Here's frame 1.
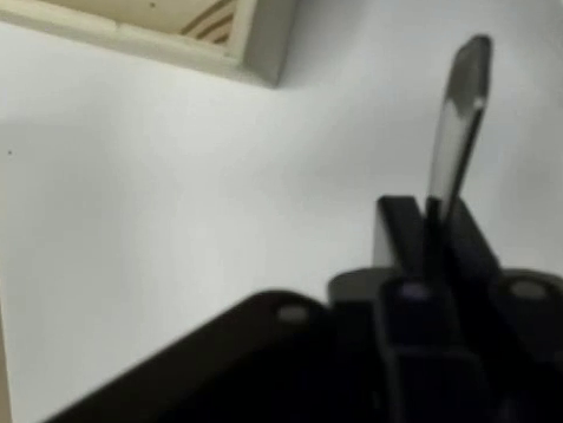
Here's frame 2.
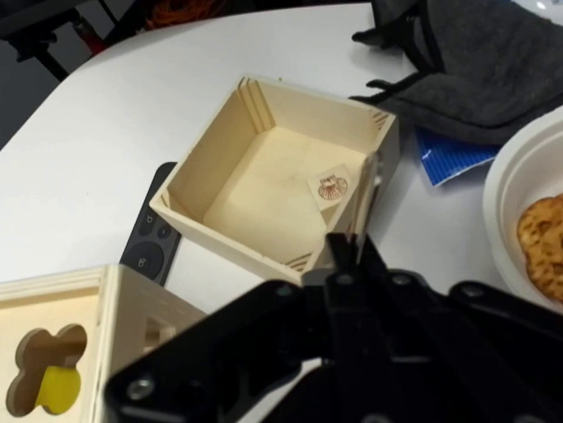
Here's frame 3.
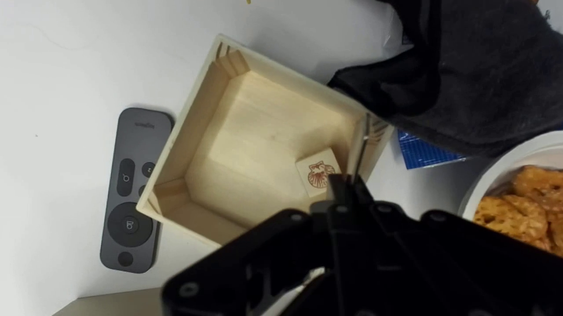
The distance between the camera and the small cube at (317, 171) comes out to 24 centimetres.
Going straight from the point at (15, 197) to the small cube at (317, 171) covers 27 centimetres.
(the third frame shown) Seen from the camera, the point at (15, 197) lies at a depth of 28 centimetres.
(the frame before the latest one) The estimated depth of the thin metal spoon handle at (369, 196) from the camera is 16 centimetres.
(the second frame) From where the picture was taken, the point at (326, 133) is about 35 centimetres away.
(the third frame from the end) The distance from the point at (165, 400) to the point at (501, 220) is 17 centimetres.
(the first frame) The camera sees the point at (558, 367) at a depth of 11 centimetres.
